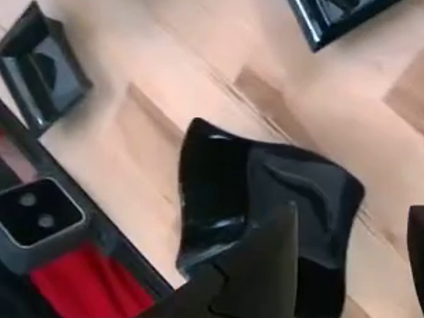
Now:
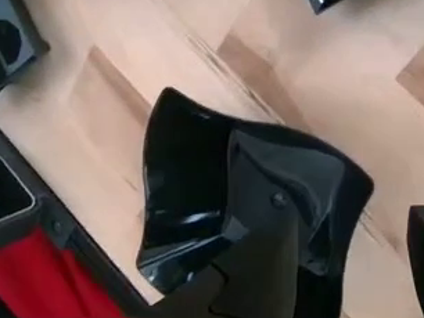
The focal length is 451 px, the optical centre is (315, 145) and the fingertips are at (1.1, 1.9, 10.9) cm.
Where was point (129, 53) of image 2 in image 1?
[161, 87]
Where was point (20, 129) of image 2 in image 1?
[70, 155]
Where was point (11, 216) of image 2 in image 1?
[66, 230]
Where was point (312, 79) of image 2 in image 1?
[314, 104]
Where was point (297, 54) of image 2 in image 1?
[300, 84]
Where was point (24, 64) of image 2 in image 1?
[73, 100]
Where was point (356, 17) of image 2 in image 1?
[347, 52]
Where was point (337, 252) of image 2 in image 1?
[341, 248]
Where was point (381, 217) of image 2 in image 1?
[378, 216]
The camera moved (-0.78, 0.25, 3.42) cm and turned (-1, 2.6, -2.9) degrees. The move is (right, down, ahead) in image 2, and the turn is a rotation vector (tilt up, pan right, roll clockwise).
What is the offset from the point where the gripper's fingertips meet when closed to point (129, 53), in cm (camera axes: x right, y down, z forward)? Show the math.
Match in image 1: (161, 87)
Lens distortion: small
Corrected for the turn = (161, 87) rotated by (1, -2.6, 2.9) degrees = (141, 70)
Parallax in y = 70 − 53 = 17 px
Pixels from centre = 70 − 145 = -75 px
Depth = (focal length × move down − pixels from centre × move ahead) / parallax = (451 × 0.25 − (-75) × 3.42) / 17 = (112.75 − (-256.5)) / 17 = 369.25 / 17 = 21.7 cm
Right of the camera = (x − centre x) × depth / focal length = (129 − 315) × 21.7 / 451 = -8.9 cm
Down from the camera = (y − centre y) × depth / focal length = (53 − 145) × 21.7 / 451 = -4.4 cm
Offset = (right, down, depth) − fingertips = (-8.9, -4.4, 21.7) − (1.1, 1.9, 10.9) = (-10.0, -6.3, 10.8) cm
If I closed now, would that point be between the fingertips? no
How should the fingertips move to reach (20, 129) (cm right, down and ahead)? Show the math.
Match in image 1: (70, 155)
Lens distortion: small
Corrected for the turn = (70, 155) rotated by (1, -2.6, 2.9) degrees = (43, 134)
Parallax in x = 43 − 20 = 23 px
Pixels from centre = 43 − 315 = -272 px
Depth = (focal length × move right − pixels from centre × move ahead) / parallax = (451 × (-0.78) − (-272) × 3.42) / 23 = (-351.78 − (-930.24)) / 23 = 578.46 / 23 = 25.2 cm
Right of the camera ≈ -16.8 cm
Down from the camera ≈ -0.9 cm
Offset = (right, down, depth) − fingertips = (-16.8, -0.9, 25.2) − (1.1, 1.9, 10.9) = (-17.9, -2.8, 14.3) cm
If I closed now, would that point be between the fingertips? no
